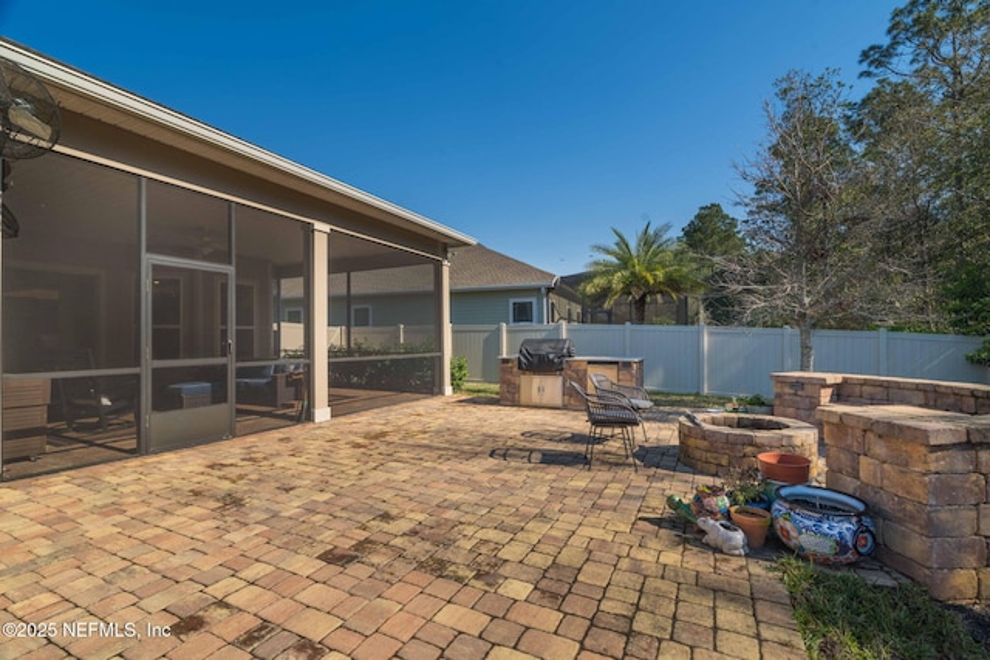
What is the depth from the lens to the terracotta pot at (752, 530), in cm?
271.3
